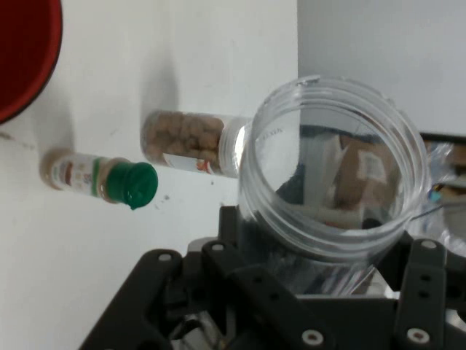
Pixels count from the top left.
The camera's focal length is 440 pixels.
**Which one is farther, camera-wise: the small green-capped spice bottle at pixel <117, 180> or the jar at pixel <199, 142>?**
jar

